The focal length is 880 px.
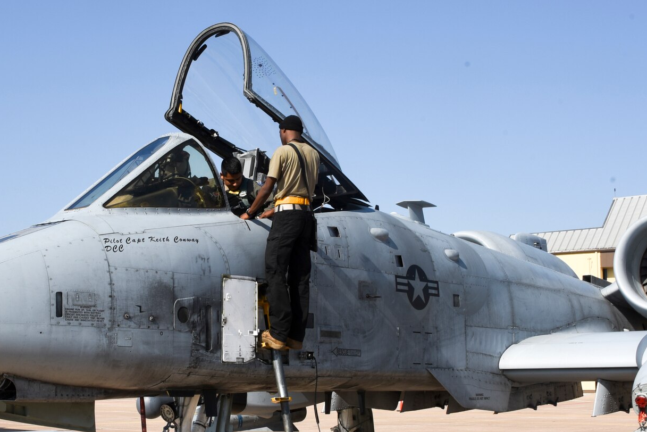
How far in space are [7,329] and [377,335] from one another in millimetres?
3305

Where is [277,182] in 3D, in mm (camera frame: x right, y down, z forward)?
(-333, -245, 6562)

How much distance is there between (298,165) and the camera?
6480 mm

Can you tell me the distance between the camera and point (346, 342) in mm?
7461

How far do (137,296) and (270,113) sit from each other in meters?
2.10

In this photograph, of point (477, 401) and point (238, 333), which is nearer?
point (238, 333)

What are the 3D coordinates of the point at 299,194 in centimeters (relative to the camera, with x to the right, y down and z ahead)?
(-17, -15, 643)

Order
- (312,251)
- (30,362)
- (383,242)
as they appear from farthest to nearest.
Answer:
1. (383,242)
2. (312,251)
3. (30,362)

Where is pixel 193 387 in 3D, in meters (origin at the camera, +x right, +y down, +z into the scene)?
(-0.98, 1.28, 6.66)

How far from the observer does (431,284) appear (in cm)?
856

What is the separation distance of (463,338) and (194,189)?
11.2 feet

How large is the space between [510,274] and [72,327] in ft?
18.3

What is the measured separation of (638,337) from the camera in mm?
8551

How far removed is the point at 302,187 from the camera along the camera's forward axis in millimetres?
6460

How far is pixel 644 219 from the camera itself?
1015cm

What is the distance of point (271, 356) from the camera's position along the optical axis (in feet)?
21.4

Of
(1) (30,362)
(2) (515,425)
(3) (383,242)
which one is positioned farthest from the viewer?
(2) (515,425)

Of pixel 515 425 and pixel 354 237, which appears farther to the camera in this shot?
pixel 515 425

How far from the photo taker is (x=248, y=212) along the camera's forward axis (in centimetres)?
674

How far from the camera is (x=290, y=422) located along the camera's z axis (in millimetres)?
6026

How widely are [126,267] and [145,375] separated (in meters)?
0.77

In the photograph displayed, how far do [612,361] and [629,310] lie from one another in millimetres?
4088

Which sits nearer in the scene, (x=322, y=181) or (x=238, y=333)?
(x=238, y=333)
